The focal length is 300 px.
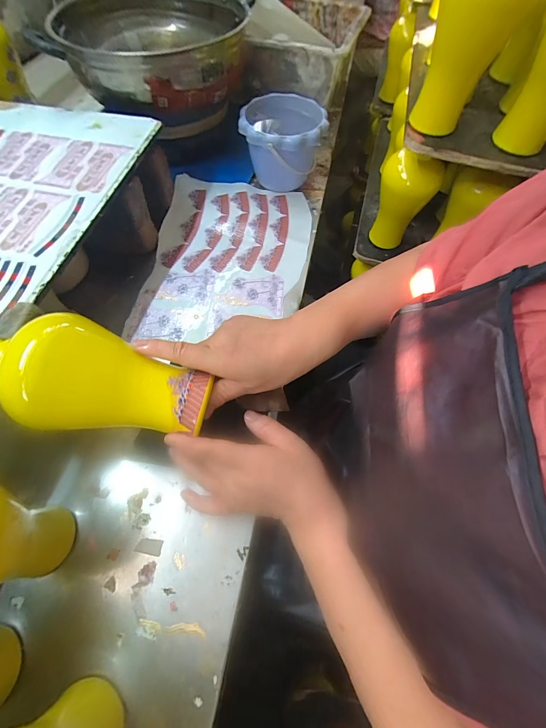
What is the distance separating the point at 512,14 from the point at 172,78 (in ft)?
1.50

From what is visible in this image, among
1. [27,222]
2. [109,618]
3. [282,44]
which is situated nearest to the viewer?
[109,618]

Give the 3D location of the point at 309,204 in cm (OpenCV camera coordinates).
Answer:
(7.4, -32.3, 60.9)

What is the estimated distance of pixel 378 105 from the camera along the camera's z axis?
97.1 cm

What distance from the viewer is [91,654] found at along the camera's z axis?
0.972 feet

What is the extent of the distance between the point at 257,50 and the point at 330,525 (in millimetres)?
896

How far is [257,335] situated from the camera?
286mm

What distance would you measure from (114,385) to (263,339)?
137mm

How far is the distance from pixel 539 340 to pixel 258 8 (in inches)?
33.81

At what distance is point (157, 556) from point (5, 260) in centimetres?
37.9

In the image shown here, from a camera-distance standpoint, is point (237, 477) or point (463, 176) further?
point (463, 176)

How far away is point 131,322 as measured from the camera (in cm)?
46.2

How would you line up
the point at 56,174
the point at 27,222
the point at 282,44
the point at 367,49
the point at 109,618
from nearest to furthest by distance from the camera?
the point at 109,618 → the point at 27,222 → the point at 56,174 → the point at 282,44 → the point at 367,49

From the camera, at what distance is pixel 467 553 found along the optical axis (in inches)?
7.07

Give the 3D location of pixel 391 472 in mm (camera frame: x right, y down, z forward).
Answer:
(90, 82, 227)

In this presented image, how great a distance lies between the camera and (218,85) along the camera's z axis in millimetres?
515

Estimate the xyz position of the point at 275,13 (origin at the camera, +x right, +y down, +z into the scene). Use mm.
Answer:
(6, -772, 663)

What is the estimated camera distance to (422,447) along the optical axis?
0.21 meters

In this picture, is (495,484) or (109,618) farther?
(109,618)

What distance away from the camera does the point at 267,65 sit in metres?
0.67

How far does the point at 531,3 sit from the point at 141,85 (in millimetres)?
509

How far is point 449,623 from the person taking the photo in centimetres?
18.8

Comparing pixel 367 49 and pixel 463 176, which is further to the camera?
pixel 367 49
